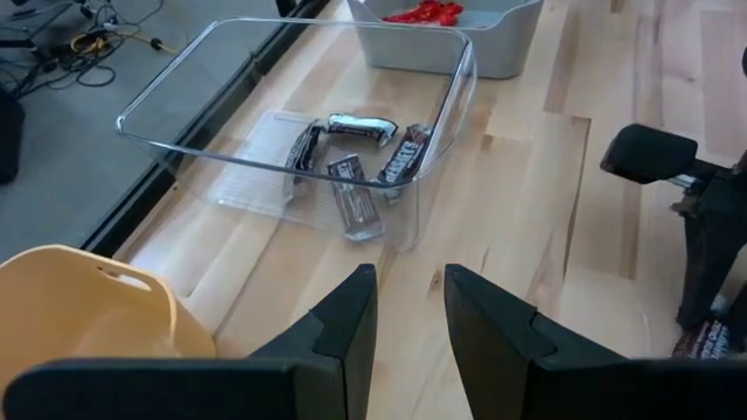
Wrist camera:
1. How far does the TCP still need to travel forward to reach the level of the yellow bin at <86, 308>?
about 14.2 centimetres
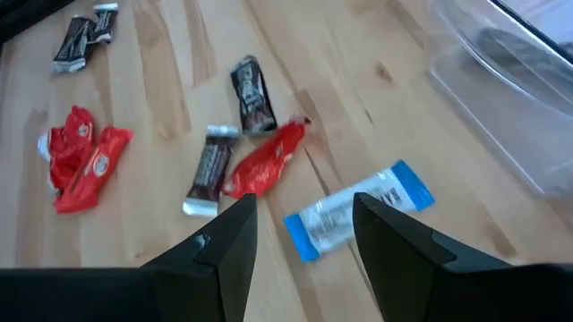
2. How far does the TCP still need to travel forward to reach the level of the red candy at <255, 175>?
about 10.2 centimetres
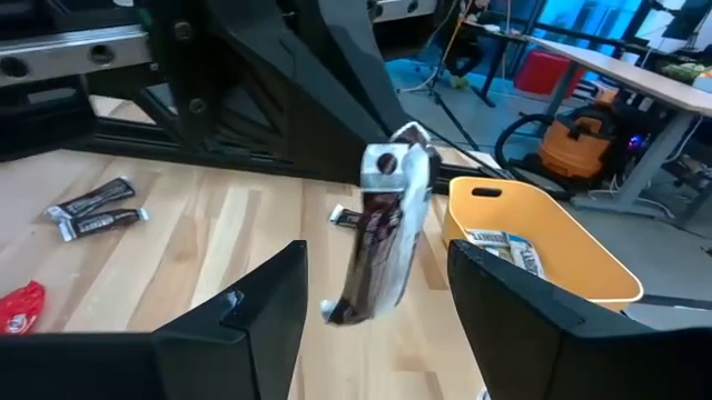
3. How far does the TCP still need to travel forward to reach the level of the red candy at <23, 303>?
about 13.3 centimetres
